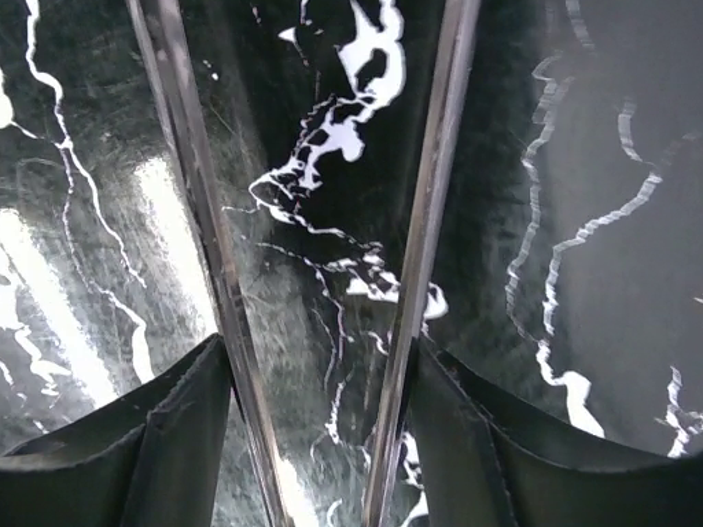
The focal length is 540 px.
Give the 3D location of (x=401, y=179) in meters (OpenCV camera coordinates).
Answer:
(0.014, -0.024, 0.153)

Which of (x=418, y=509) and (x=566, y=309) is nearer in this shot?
(x=566, y=309)

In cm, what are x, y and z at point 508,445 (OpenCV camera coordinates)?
(2.2, 2.5, 7.5)

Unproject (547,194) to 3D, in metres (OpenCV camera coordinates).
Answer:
(0.055, -0.019, 0.155)

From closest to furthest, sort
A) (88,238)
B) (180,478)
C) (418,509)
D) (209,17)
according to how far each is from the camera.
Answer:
1. (180,478)
2. (209,17)
3. (88,238)
4. (418,509)

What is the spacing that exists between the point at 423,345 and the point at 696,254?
9.1 cm

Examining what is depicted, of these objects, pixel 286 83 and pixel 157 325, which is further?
pixel 157 325

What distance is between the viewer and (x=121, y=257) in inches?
6.49

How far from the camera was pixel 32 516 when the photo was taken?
48mm

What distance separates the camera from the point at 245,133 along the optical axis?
0.485 ft

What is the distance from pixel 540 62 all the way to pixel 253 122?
0.250 feet

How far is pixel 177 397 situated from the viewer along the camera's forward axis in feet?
0.32

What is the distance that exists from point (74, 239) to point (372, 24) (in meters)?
0.11

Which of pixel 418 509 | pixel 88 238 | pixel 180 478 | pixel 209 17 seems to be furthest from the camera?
pixel 418 509

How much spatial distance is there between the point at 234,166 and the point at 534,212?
0.285ft

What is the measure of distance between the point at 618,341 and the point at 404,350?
6.8 cm

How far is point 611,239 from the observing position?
16.0 cm

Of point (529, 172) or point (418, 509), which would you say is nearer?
point (529, 172)

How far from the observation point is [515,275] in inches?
6.53

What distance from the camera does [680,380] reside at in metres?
0.18

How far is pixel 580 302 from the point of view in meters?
0.17

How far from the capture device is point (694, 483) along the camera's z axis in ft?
0.13

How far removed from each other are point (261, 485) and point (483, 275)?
4.71 inches
